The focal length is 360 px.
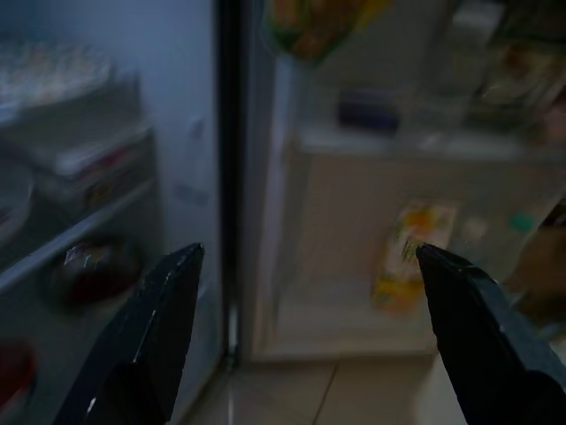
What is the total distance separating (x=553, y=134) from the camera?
37.4cm

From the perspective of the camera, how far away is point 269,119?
41.7 centimetres

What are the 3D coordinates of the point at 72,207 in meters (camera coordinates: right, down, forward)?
(-0.288, -0.009, 0.478)

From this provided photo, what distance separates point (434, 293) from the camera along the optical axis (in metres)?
0.099

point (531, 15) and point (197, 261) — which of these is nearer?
point (197, 261)

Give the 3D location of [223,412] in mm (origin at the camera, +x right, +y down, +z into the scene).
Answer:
(-134, 435, 770)

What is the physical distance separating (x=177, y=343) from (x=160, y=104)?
450 mm

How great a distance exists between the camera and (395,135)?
385mm

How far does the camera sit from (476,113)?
1.269ft

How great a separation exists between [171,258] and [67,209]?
465 millimetres

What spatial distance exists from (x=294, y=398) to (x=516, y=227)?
0.592 meters

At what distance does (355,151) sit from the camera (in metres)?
0.370

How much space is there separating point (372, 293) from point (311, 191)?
0.227m

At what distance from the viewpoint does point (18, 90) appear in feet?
1.269

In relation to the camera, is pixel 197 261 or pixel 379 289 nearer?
pixel 197 261

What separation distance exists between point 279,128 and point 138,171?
25.6 cm

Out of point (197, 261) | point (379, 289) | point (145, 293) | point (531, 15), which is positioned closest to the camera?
point (145, 293)

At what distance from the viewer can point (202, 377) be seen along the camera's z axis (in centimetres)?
73.1

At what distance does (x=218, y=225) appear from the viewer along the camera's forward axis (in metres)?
0.558

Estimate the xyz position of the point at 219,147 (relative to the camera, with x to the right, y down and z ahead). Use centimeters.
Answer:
(-8.6, -8.9, 47.2)

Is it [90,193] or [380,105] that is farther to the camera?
[90,193]

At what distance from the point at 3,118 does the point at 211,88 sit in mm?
222

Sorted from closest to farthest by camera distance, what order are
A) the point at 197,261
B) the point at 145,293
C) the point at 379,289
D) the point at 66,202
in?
the point at 145,293
the point at 197,261
the point at 66,202
the point at 379,289
